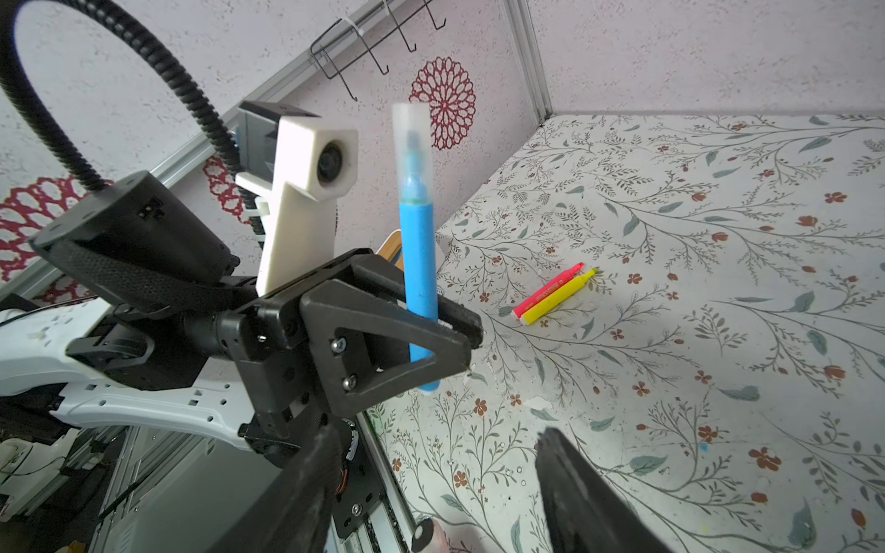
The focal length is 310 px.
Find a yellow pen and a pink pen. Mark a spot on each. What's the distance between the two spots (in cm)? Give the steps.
Yellow pen: at (548, 304), depth ≈ 42.1 cm
Pink pen: at (567, 275), depth ≈ 43.4 cm
Gap in the image plane ≈ 4.8 cm
Depth gap = 43.4 - 42.1 = 1.3 cm
Total distance = √(gap in the image plane² + depth gap²) = √(4.8² + 1.3²) = 5.0 cm
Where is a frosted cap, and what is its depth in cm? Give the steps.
Position in the image: (413, 141)
Edge pixels: (395, 154), (431, 152)
Size in pixels = √((431 - 395)² + (154 - 152)²) = 36 px
True size ≈ 1.4 cm
Depth = focal length · true size / size in pixels = 310 · 1.4 / 36 = 12.1 cm
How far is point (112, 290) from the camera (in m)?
0.15
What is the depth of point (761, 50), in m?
0.44
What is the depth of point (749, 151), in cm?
42.6
